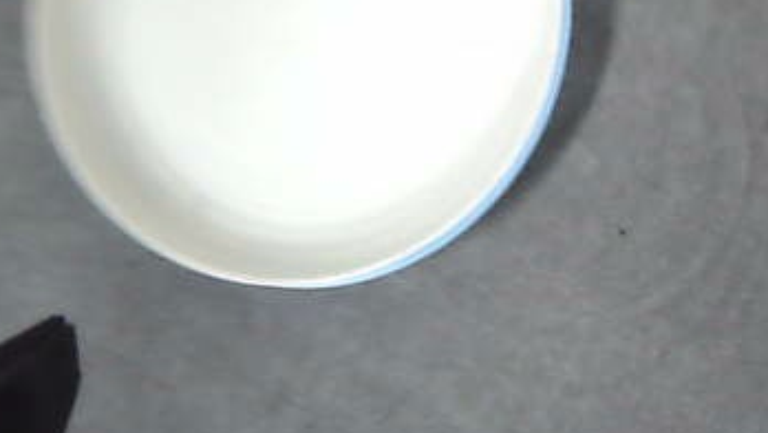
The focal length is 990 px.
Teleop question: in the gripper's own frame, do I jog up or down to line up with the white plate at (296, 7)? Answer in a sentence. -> In the tool frame, the vertical direction toward the white plate at (296, 7) is down.
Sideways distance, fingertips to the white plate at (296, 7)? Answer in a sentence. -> For the fingers to line up with the white plate, the hand should shift 0.06m left.
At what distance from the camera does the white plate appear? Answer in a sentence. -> From the lens, the white plate is about 0.39m away.
